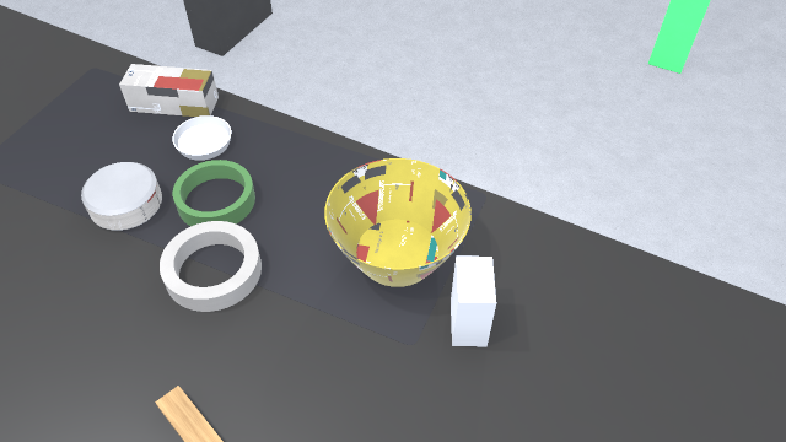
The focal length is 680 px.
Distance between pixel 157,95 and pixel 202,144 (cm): 9
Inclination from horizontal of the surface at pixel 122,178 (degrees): 0
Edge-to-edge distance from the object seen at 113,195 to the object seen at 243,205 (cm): 2
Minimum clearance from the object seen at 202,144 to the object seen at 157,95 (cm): 1
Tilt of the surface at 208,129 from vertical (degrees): 88
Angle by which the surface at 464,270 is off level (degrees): 0
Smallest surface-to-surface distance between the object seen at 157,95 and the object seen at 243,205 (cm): 11
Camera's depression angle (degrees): 50
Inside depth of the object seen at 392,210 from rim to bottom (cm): 7
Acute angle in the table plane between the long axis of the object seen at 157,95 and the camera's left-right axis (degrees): 7
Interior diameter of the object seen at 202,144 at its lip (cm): 7
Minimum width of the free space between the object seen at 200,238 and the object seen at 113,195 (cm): 6
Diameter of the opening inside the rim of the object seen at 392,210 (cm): 15
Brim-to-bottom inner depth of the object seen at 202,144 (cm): 1
